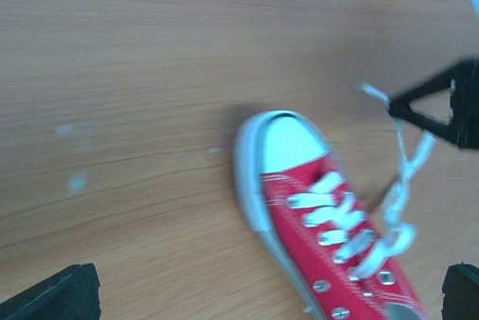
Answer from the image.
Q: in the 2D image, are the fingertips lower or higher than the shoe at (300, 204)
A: lower
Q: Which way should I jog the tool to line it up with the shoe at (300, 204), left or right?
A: right
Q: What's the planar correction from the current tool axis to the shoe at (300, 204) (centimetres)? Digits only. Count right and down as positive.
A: (2.1, 6.7)
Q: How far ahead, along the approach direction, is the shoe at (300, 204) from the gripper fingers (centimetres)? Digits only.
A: 14.5
